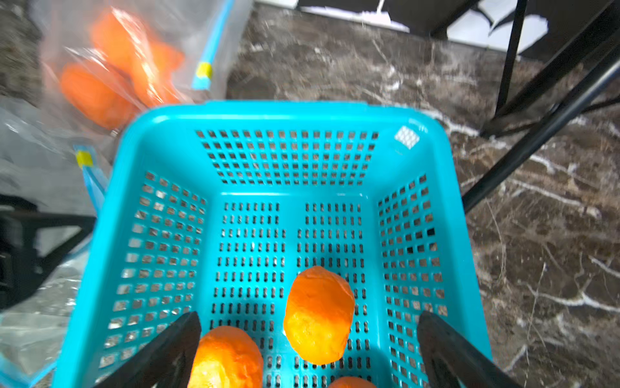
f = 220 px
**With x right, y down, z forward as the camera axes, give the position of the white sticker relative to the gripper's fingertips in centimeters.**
(8.5, -10.1, 9.2)

